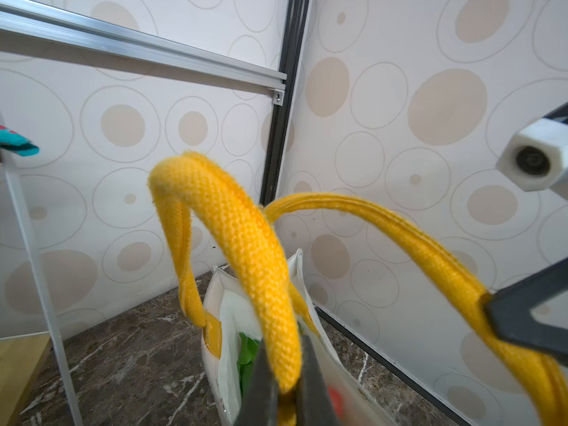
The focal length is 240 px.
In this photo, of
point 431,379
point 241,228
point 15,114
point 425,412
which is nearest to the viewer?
point 241,228

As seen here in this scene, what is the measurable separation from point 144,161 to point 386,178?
432mm

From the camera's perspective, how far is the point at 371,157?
1.526 ft

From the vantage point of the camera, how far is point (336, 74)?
18.79 inches

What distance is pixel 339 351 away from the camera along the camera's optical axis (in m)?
0.463

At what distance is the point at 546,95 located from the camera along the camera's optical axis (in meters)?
0.305

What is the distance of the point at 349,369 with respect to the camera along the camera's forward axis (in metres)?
0.436

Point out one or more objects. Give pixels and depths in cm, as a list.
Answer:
- yellow woven fabric strap handle [242,236]: 6.7 cm

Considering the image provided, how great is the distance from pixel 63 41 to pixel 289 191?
0.458 metres

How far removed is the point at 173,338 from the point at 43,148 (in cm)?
33.0

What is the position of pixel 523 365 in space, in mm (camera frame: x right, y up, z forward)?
(103, -61, 102)

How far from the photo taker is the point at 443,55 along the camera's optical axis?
364 mm

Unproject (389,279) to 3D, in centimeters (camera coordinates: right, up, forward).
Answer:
(21.8, -12.9, 49.3)

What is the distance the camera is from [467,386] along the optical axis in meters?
0.437

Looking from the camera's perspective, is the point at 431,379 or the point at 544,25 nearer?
the point at 544,25

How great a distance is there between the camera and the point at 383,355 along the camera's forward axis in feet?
1.754

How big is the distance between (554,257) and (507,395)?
0.241 m

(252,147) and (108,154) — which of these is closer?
(108,154)
